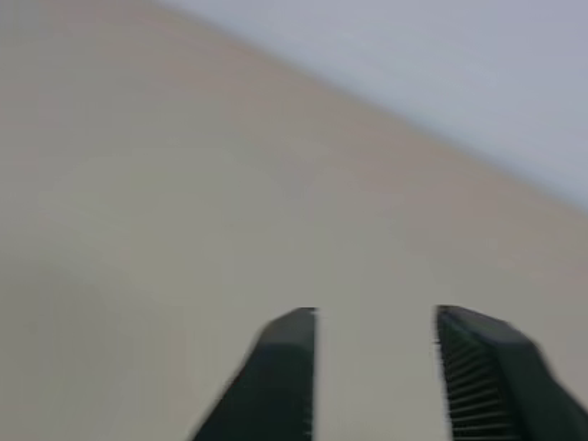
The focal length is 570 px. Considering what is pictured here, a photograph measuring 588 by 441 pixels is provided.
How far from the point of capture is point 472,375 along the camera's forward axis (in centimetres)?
7.8

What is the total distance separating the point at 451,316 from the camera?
0.297 ft

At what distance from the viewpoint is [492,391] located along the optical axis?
2.81 inches

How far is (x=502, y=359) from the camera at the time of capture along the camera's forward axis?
0.237 feet
